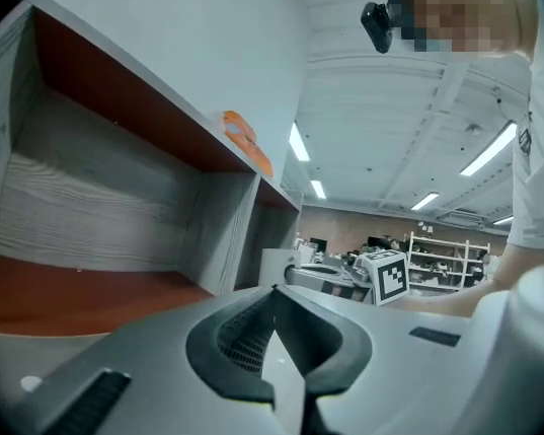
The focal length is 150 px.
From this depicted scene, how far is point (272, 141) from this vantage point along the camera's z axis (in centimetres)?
51.6

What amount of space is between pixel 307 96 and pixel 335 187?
2983 mm

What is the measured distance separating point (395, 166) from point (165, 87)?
141.94 inches

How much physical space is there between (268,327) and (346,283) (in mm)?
157

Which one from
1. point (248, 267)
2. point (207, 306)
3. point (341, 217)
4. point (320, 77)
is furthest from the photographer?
point (341, 217)

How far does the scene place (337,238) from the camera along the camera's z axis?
4502 mm

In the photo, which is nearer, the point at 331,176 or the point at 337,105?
the point at 337,105

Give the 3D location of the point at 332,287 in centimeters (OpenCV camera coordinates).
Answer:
(9.0, 10.6, 21.0)

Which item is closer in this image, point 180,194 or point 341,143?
point 180,194

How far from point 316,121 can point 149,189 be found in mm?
2477

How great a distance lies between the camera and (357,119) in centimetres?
173.8

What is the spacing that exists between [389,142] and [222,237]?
2.883m

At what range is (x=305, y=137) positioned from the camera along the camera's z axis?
2487mm

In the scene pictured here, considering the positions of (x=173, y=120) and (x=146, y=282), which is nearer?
(x=173, y=120)

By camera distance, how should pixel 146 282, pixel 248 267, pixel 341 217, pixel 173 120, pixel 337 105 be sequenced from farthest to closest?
pixel 341 217
pixel 337 105
pixel 248 267
pixel 146 282
pixel 173 120

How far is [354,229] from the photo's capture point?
14.271 feet

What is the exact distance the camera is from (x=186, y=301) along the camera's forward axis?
0.186 m

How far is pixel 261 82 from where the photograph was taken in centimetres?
39.3

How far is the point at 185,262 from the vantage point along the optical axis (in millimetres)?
270

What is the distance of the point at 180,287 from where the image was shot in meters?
0.218

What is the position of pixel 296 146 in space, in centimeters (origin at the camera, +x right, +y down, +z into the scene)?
(35.9, -105.1, 210.4)

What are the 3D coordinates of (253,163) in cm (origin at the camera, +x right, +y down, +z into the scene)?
(-2.9, -8.3, 22.7)

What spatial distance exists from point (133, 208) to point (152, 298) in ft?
0.442
